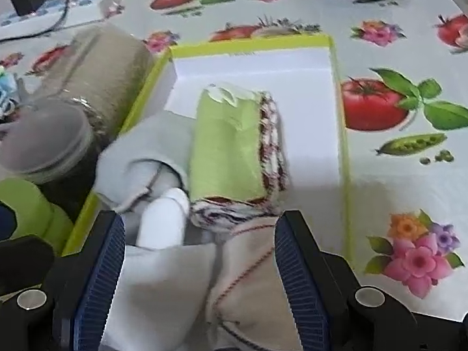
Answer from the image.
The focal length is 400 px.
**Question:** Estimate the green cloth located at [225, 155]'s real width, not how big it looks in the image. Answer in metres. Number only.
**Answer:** 0.039

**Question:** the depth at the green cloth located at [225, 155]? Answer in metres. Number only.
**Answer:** 0.231

